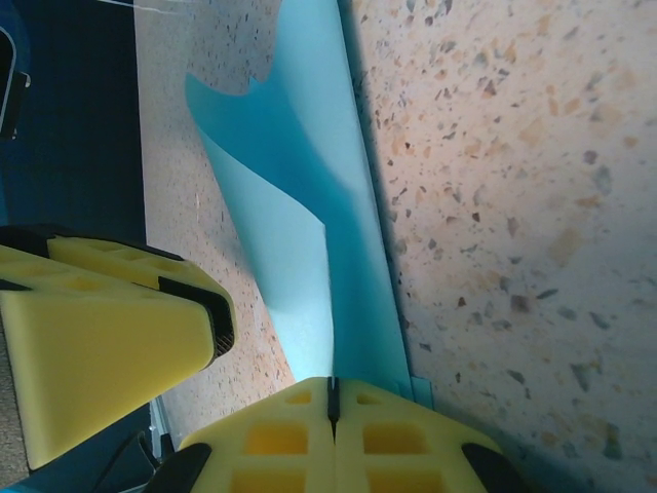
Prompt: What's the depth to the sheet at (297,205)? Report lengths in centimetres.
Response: About 11.3 centimetres.

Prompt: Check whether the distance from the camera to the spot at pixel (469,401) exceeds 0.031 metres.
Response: Yep.

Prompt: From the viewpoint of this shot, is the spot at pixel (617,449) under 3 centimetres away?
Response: Nope.

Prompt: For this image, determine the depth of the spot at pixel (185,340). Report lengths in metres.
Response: About 0.093 metres.

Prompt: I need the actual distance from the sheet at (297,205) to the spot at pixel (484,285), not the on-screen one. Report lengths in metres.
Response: About 0.060 metres.

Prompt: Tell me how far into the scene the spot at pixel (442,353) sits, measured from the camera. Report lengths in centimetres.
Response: About 7.7 centimetres.

